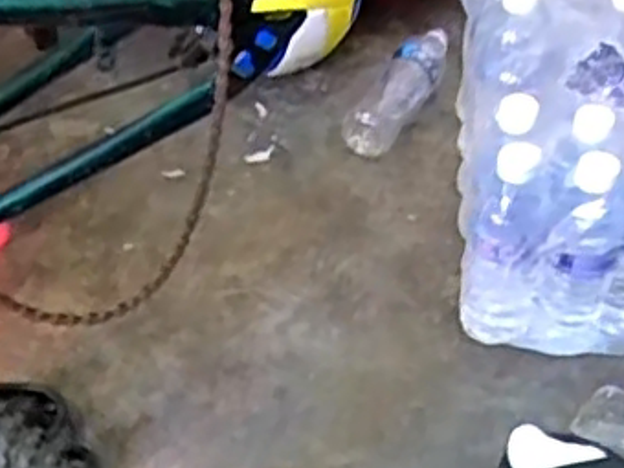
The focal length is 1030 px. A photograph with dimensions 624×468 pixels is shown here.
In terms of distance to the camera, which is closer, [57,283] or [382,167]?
[57,283]

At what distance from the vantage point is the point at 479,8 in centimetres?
109.4

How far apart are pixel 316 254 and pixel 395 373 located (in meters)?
0.16

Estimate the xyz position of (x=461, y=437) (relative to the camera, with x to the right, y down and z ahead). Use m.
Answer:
(0.135, 0.184, 0.931)

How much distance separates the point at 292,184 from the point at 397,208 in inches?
4.76

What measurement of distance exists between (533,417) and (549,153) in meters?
0.25

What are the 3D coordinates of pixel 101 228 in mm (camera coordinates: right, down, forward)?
(-233, -6, 1141)

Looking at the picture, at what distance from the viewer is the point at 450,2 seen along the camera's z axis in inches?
53.37

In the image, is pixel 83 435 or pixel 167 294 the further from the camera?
pixel 167 294

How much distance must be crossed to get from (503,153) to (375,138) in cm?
32.0

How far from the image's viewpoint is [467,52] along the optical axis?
117.0 cm

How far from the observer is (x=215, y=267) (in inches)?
42.46

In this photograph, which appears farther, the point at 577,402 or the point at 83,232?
the point at 83,232

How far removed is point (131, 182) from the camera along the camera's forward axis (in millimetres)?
1154

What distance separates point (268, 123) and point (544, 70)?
0.36 meters

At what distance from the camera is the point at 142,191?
3.772 ft

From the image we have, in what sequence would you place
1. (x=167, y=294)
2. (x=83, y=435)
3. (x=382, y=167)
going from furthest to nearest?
(x=382, y=167) → (x=167, y=294) → (x=83, y=435)

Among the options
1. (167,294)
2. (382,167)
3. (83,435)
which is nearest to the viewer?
(83,435)

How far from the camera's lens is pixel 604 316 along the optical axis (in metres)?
0.97

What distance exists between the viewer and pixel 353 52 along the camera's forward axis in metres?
1.33

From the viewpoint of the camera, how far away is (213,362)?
38.64 inches

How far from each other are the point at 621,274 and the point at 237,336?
1.185 feet

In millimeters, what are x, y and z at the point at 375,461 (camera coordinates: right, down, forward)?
(56, 201, 909)
